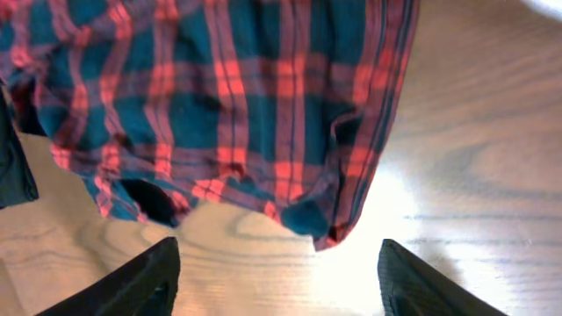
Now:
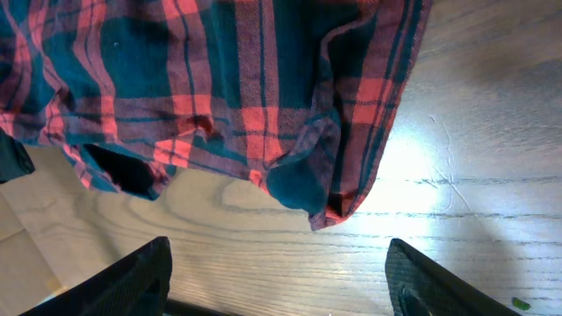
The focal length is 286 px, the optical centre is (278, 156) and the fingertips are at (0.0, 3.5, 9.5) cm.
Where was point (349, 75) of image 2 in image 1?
[345, 144]
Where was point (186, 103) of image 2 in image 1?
[227, 154]
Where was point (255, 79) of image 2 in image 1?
[287, 145]
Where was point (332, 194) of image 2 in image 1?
[332, 224]
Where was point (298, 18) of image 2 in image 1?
[317, 110]
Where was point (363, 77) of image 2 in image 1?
[355, 146]
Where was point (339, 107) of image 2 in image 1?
[339, 165]
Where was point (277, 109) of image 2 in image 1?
[301, 165]
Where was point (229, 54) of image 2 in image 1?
[270, 127]
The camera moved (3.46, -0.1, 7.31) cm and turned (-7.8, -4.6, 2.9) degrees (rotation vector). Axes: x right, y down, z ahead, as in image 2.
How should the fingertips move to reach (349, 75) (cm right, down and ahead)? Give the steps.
Match in image 1: (345, 144)
Lens distortion: small
Corrected for the turn = (345, 144) rotated by (7.8, 4.6, -2.9) degrees = (369, 100)
Disparity in y = 100 − 75 = 25 px
Pixels from centre = 100 − 156 = -56 px
Depth = (focal length × move down − pixels from centre × move ahead) ÷ disparity = (286 × (-0.1) − (-56) × 7.31) ÷ 25 = (-28.6 − (-409.36)) ÷ 25 = 380.76 ÷ 25 = 15.2 cm
Right of the camera = (x − centre x) × depth ÷ focal length = (349 − 278) × 15.2 ÷ 286 = 3.8 cm
Down from the camera = (y − centre y) × depth ÷ focal length = (75 − 156) × 15.2 ÷ 286 = -4.3 cm
Offset = (right, down, depth) − fingertips = (3.8, -4.3, 15.2) − (0.0, 3.5, 9.5) = (3.8, -7.8, 5.7) cm
Would the fingertips close on that exact spot? no
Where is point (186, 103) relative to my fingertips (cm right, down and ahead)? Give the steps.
Match in image 1: (227, 154)
Lens distortion: small
Corrected for the turn = (227, 154) rotated by (7.8, 4.6, -2.9) degrees = (249, 117)
Disparity in x = 249 − 186 = 63 px
Pixels from centre = 249 − 278 = -29 px
Depth = (focal length × move right − pixels from centre × move ahead) ÷ disparity = (286 × 3.46 − (-29) × 7.31) ÷ 63 = (989.56 − (-211.99)) ÷ 63 = 1201.55 ÷ 63 = 19.1 cm
Right of the camera = (x − centre x) × depth ÷ focal length = (186 − 278) × 19.1 ÷ 286 = -6.1 cm
Down from the camera = (y − centre y) × depth ÷ focal length = (103 − 156) × 19.1 ÷ 286 = -3.5 cm
Offset = (right, down, depth) − fingertips = (-6.1, -3.5, 19.1) − (0.0, 3.5, 9.5) = (-6.1, -7.0, 9.6) cm
Would the fingertips close on that exact spot? no
